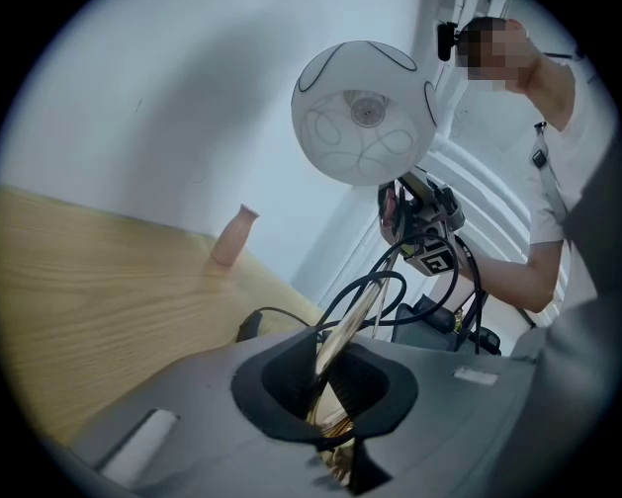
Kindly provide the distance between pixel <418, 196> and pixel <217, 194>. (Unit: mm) 421 millimeters.
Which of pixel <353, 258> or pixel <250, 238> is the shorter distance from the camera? Pixel <250, 238>.
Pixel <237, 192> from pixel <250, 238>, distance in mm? 213 millimeters.
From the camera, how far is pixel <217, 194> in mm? 327 millimeters.
